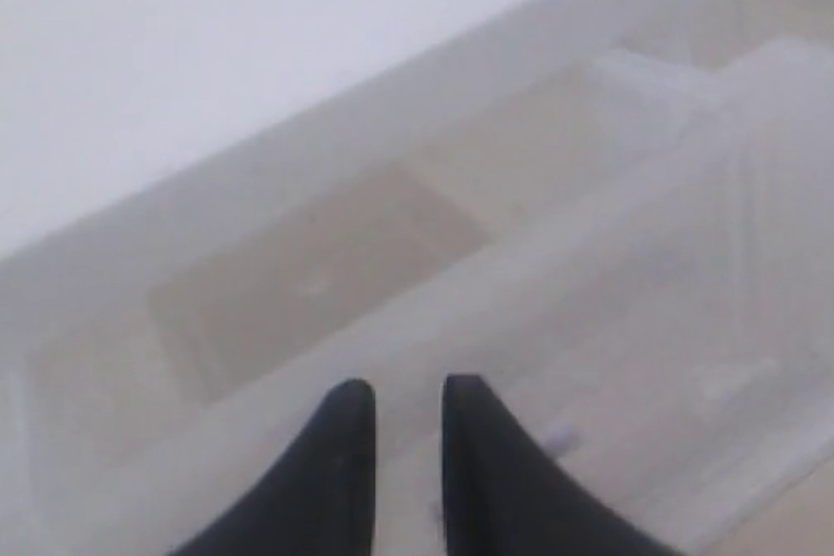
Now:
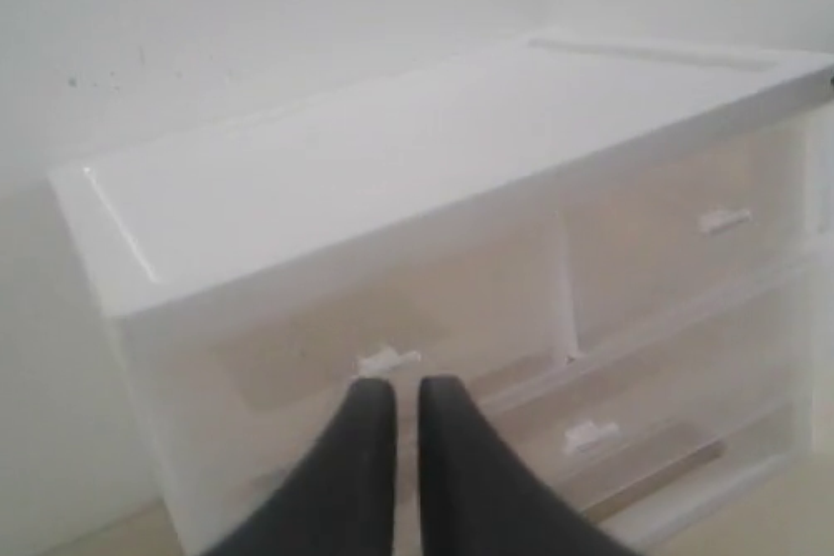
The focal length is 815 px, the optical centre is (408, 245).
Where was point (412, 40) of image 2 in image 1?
out of view
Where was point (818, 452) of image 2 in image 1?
out of view
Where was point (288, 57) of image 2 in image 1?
out of view
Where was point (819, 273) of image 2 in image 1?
out of view
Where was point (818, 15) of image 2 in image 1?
out of view
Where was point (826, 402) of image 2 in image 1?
out of view
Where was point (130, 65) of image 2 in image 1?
out of view
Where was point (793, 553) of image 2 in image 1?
out of view
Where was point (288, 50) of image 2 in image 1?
out of view
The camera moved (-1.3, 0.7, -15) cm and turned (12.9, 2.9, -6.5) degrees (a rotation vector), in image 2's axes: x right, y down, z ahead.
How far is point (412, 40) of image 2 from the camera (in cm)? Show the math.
Match in image 1: out of view, so can't triangulate
Depth ≈ 54.7 cm
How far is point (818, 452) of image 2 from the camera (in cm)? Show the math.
Match in image 1: out of view, so can't triangulate
Depth ≈ 52.5 cm
